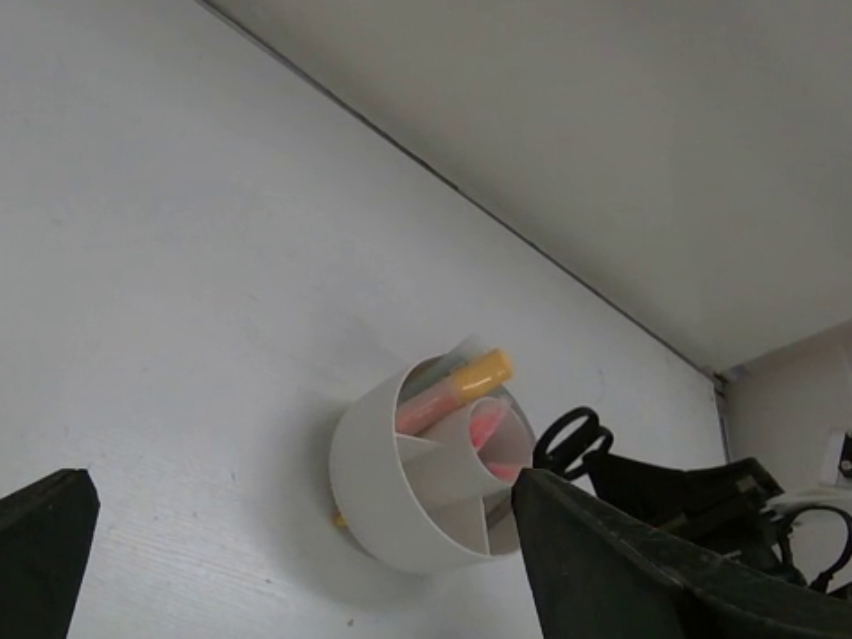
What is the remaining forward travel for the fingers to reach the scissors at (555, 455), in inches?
That'd be 8.0 inches.
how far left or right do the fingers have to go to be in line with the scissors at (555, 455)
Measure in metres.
Probably 0.164 metres right.
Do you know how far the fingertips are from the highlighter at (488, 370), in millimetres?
Something like 339 millimetres.
